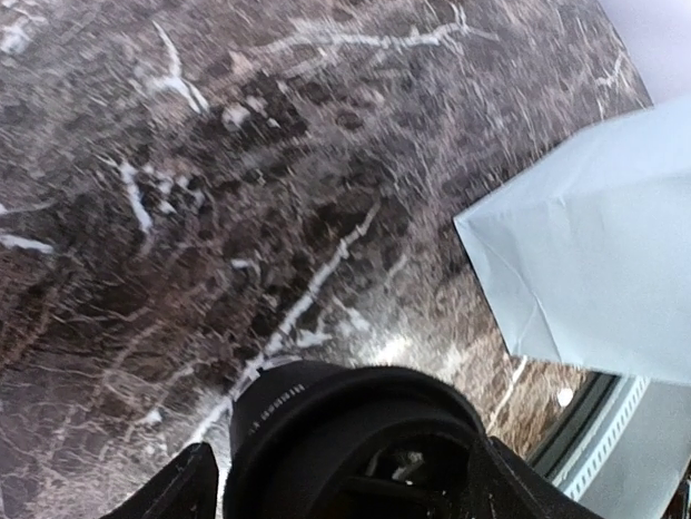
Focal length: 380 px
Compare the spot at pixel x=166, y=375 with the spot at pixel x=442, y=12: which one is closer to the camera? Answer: Of the two, the spot at pixel x=166, y=375 and the spot at pixel x=442, y=12, the one nearest the camera is the spot at pixel x=166, y=375.
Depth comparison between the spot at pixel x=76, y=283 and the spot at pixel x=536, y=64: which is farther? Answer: Of the spot at pixel x=76, y=283 and the spot at pixel x=536, y=64, the more remote from the camera is the spot at pixel x=536, y=64.
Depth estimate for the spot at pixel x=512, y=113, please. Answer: Relative to the camera, the spot at pixel x=512, y=113 sits at a depth of 28.4 cm.
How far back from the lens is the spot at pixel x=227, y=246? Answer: The range from the camera to the spot at pixel x=227, y=246 is 19.1 cm.
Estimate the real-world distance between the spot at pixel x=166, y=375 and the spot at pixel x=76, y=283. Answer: Going straight from the spot at pixel x=166, y=375 to the spot at pixel x=76, y=283 covers 6.7 cm.
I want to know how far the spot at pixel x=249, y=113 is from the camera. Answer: The distance between the lens and the spot at pixel x=249, y=113 is 20.0 cm.
